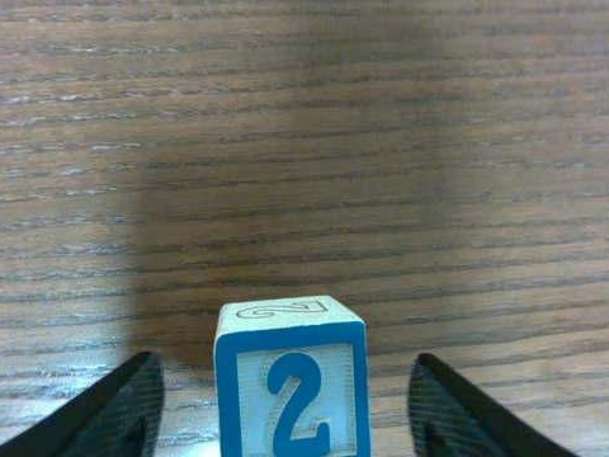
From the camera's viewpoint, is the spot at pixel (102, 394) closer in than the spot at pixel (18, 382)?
Yes

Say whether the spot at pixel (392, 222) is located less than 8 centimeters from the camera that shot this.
No

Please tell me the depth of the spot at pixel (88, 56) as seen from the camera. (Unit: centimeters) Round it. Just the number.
10

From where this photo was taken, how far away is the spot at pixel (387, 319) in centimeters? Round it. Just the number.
11

